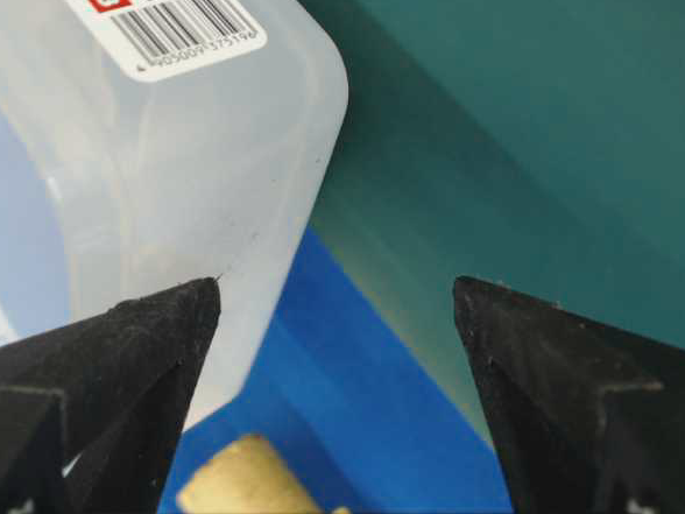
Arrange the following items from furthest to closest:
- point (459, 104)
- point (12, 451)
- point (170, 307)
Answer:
point (459, 104)
point (170, 307)
point (12, 451)

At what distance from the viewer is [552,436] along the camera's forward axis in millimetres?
121

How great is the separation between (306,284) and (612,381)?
1.029 feet

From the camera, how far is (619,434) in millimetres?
90

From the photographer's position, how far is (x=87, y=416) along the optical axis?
10.4 centimetres

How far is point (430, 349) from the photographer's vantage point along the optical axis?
1.245 feet

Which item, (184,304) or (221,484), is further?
(221,484)

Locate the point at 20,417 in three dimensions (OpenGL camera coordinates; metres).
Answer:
(-0.037, -0.018, -0.086)

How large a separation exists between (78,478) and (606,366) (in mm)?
83

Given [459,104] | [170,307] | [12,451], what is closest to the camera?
[12,451]

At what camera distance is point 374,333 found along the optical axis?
0.39 m

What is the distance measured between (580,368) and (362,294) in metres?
0.30

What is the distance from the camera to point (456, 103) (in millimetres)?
295

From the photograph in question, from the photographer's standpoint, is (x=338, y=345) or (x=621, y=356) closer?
(x=621, y=356)

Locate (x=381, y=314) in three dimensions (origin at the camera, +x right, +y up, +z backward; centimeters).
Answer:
(2.0, -3.0, -39.6)

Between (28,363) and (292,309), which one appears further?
(292,309)

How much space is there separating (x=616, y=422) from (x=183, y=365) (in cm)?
8.6

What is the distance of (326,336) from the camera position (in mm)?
388

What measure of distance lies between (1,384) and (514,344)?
8.0 centimetres

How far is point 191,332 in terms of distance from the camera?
15.2 cm

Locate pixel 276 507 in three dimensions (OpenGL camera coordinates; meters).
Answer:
(-0.026, -0.100, -0.301)

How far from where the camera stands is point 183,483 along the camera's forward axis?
13.41 inches

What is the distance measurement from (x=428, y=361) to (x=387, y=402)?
0.03 m
